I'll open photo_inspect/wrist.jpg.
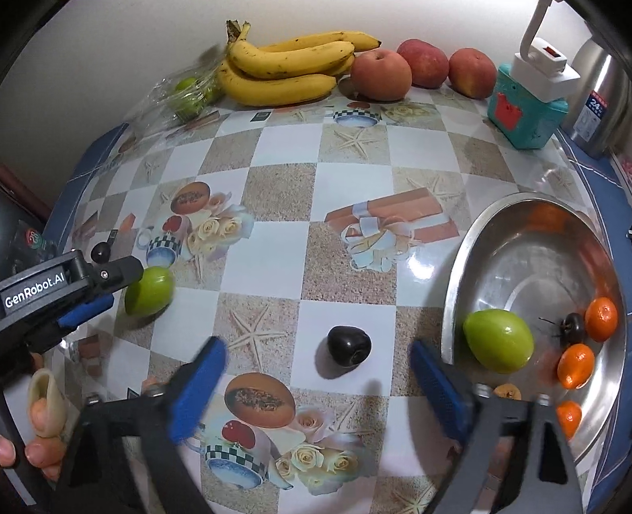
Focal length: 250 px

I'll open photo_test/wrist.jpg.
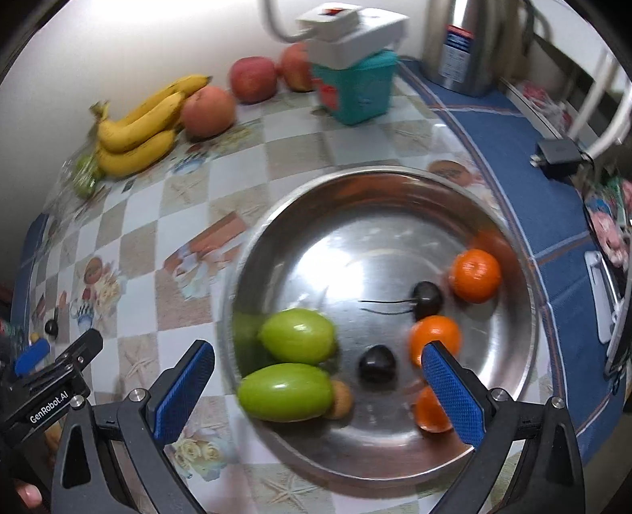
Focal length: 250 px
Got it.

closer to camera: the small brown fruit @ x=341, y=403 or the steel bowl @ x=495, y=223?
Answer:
The small brown fruit
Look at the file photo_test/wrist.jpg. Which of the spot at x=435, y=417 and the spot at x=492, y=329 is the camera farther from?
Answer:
The spot at x=492, y=329
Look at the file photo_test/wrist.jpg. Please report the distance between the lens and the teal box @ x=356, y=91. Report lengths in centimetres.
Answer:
20.9 cm
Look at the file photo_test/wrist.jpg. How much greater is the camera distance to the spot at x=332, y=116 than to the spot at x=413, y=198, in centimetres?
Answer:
7.3 cm
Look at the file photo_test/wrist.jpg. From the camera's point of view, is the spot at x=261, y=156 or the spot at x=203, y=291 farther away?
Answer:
The spot at x=261, y=156
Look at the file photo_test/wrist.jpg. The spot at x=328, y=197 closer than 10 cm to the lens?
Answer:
No
